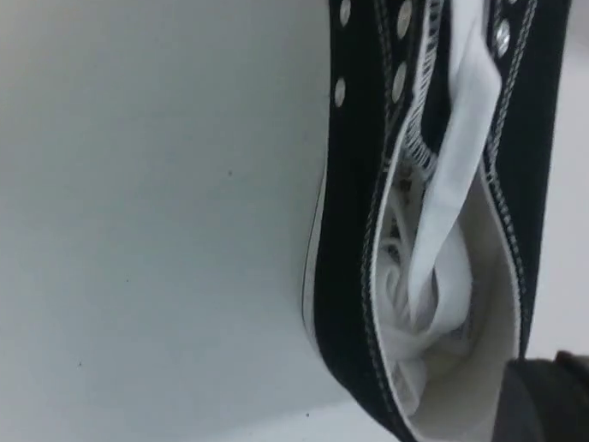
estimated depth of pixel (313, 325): 276 millimetres
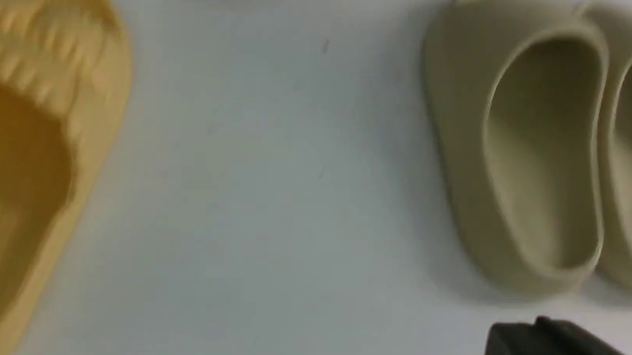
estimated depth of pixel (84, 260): 372 millimetres
